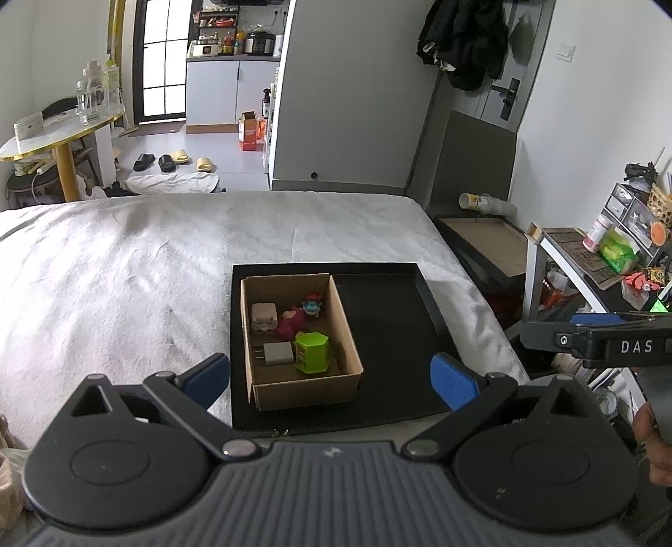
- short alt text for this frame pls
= A gripper faces an open box of small items on a bed in a lived-in room.
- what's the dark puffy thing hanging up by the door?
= a black jacket
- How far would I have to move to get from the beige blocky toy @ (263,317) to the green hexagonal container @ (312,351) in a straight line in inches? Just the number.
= 4.1
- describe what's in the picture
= A black gripper with blue pads points at a bed where a cardboard box of small colourful objects sits on a black tray, with a cluttered desk to the right and a table and kitchen area behind.
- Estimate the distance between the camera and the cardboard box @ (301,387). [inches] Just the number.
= 15.3
